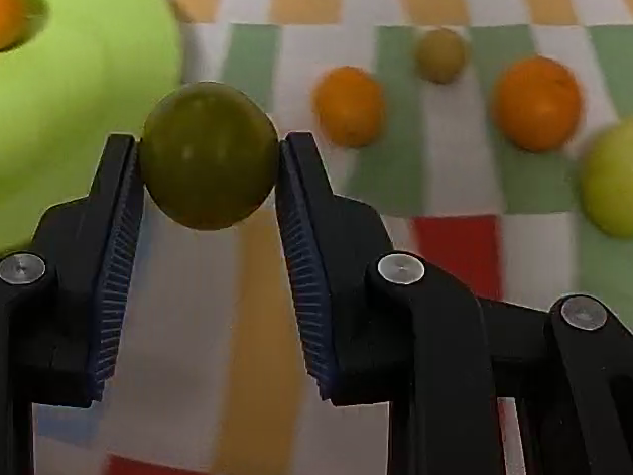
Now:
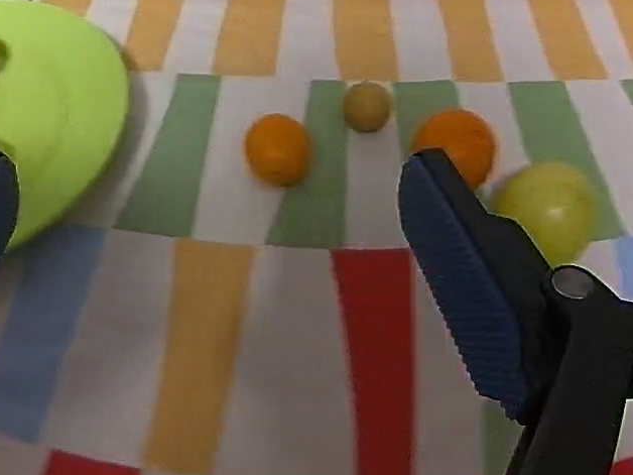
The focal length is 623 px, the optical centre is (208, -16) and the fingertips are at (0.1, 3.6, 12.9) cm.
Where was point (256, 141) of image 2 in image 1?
[325, 97]
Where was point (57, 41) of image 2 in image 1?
out of view
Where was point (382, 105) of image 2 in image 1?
[458, 53]
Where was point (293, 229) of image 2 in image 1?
[370, 195]
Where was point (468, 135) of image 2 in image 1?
[551, 85]
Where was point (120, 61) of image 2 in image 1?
[170, 13]
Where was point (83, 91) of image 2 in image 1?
[129, 48]
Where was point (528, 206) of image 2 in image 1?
[622, 164]
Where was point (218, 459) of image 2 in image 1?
[293, 460]
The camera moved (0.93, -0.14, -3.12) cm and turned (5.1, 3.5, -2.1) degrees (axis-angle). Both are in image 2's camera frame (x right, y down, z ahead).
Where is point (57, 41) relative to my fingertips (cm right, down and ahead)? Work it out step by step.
Match in image 1: out of view, so can't triangulate
Estimated depth ≈ 37.9 cm
Right of the camera ≈ -9.4 cm
Down from the camera ≈ 3.6 cm
Offset = (right, down, depth) − fingertips = (-9.4, 3.6, 37.9) − (0.1, 3.6, 12.9) = (-9.5, 0.0, 25.0) cm
Between the fingers? no
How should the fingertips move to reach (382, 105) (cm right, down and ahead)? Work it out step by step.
Match in image 1: (458, 53)
Lens distortion: too large to triangulate
Estimated depth ≈ 30.6 cm
Right of the camera ≈ 8.9 cm
Down from the camera ≈ 6.2 cm
Offset = (right, down, depth) − fingertips = (8.9, 6.2, 30.6) − (0.1, 3.6, 12.9) = (8.8, 2.6, 17.7) cm
Between the fingers? no
